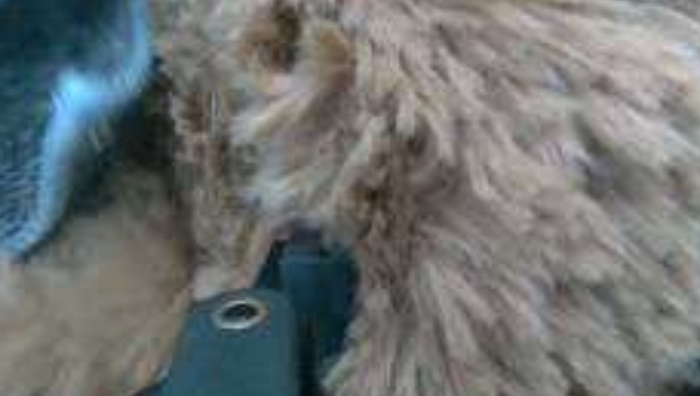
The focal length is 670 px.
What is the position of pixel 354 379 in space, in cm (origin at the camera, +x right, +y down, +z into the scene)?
(0.1, 2.0, 7.7)

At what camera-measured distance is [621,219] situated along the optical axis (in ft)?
0.223

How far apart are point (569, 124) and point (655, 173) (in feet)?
0.034

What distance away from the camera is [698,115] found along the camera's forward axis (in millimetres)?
65

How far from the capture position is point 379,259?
2.98 inches

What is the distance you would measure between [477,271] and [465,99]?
0.060ft

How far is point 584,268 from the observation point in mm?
67

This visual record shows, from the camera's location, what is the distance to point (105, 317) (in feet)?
0.370

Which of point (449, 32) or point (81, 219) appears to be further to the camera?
point (81, 219)

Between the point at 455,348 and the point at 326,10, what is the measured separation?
40 mm

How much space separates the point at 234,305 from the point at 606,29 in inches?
1.96

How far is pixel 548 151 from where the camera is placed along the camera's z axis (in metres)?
0.068

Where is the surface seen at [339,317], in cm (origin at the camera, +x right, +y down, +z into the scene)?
(-0.1, 1.4, 7.9)

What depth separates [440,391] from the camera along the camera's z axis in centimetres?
7.4

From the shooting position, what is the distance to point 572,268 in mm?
67

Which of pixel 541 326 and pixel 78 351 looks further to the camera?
pixel 78 351

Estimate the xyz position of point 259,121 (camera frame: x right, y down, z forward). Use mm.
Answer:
(-10, -9, 78)

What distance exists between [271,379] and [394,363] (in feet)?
0.056

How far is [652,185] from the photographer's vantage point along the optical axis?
2.63 inches
